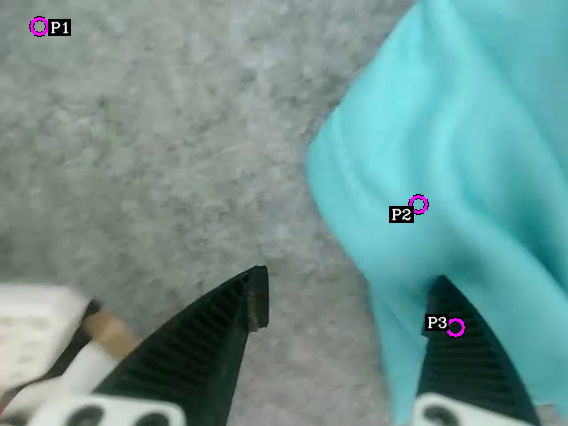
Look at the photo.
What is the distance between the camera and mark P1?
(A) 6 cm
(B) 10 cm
B
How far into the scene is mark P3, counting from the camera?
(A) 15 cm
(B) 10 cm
B
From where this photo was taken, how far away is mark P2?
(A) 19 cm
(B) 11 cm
B
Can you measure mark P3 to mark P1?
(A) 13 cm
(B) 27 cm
A
